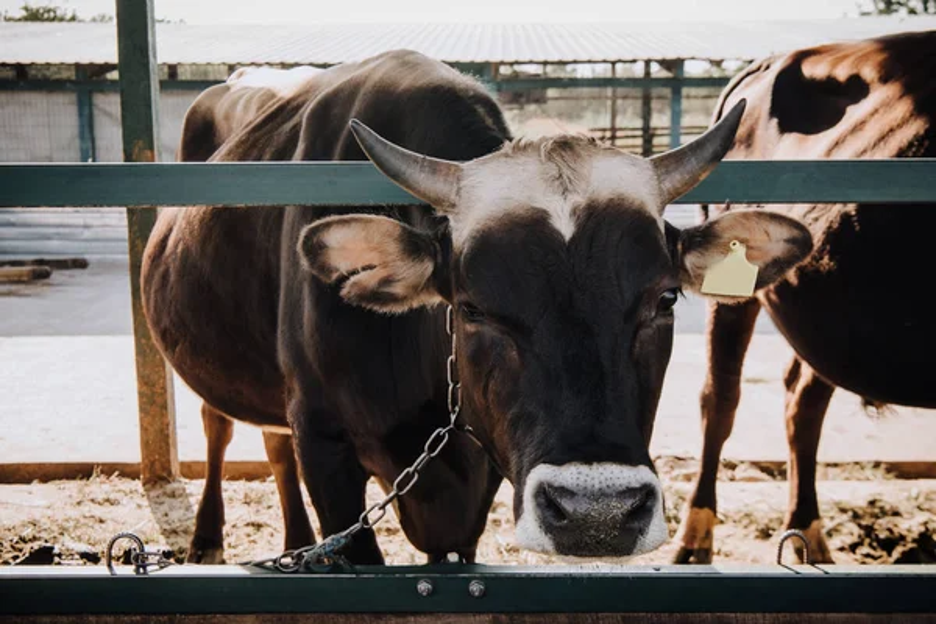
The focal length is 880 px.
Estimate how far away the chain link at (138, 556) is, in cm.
202.1
